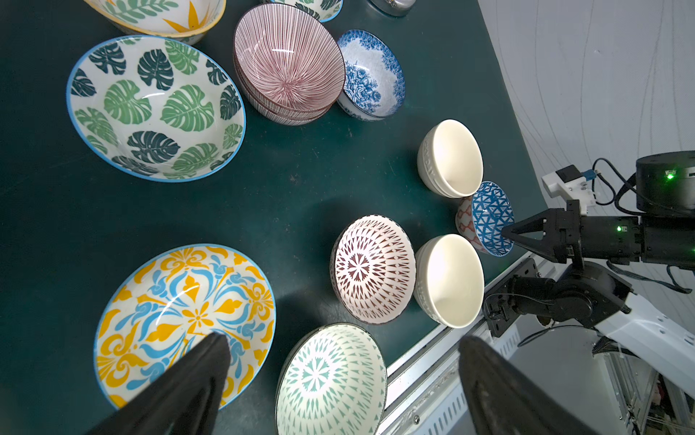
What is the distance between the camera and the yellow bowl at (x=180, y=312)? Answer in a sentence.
The depth of the yellow bowl at (x=180, y=312) is 8.6 in.
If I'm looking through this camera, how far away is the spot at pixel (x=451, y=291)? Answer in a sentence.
The photo places the spot at pixel (x=451, y=291) at a depth of 14.3 in.
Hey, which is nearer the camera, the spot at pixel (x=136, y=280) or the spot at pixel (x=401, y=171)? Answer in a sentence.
Of the spot at pixel (x=401, y=171) and the spot at pixel (x=136, y=280), the one nearer the lens is the spot at pixel (x=136, y=280).
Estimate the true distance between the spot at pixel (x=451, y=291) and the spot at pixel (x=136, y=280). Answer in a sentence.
The distance of the spot at pixel (x=451, y=291) from the spot at pixel (x=136, y=280) is about 14.5 in.
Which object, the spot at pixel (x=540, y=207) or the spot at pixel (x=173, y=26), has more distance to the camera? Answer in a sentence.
Measured from the camera, the farther of the spot at pixel (x=540, y=207) and the spot at pixel (x=173, y=26) is the spot at pixel (x=540, y=207).
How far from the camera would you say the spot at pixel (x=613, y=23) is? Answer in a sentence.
The depth at the spot at pixel (x=613, y=23) is 18.9 in.
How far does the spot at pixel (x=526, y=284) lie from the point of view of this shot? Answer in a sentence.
The spot at pixel (x=526, y=284) lies at roughly 17.4 in from the camera.
